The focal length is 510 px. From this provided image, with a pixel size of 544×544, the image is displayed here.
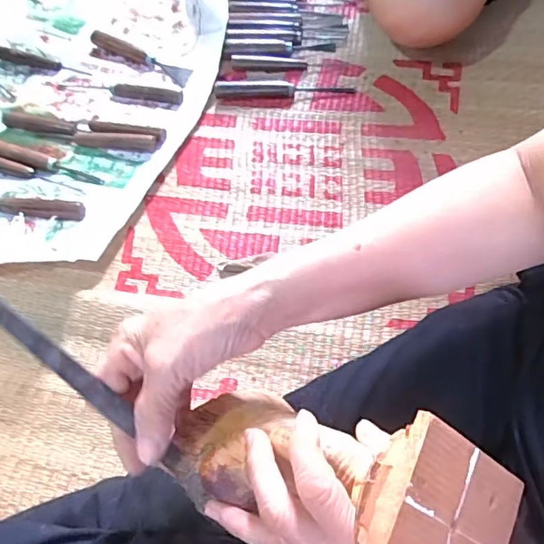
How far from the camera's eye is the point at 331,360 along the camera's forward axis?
533 mm

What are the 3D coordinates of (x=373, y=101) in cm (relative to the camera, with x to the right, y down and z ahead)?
(13.4, -22.5, 67.0)

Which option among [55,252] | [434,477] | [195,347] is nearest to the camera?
[434,477]

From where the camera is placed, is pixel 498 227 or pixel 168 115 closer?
pixel 498 227

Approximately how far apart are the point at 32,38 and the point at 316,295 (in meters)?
0.677

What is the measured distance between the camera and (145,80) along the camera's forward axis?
716 mm

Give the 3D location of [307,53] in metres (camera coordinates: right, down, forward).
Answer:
(0.049, -0.306, 0.711)

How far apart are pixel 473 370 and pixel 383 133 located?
366mm

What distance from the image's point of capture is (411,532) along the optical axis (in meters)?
0.221

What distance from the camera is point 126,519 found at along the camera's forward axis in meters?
0.385

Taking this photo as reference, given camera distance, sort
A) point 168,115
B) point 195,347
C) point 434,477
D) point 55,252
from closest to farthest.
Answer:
point 434,477, point 195,347, point 55,252, point 168,115

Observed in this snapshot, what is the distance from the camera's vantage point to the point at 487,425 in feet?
1.195

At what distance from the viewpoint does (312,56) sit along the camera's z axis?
2.326 ft

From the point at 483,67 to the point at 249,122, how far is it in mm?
317

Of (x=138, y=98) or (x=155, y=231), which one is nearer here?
(x=155, y=231)

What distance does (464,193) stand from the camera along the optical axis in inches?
12.99

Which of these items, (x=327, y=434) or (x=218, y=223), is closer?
(x=327, y=434)

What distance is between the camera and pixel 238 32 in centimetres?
71.7

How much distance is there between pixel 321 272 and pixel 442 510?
0.472 feet

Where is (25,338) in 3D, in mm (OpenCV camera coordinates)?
(-145, 39, 305)

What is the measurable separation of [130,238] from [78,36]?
35.0 centimetres

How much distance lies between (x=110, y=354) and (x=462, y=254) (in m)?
0.230

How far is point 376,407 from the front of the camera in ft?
1.282
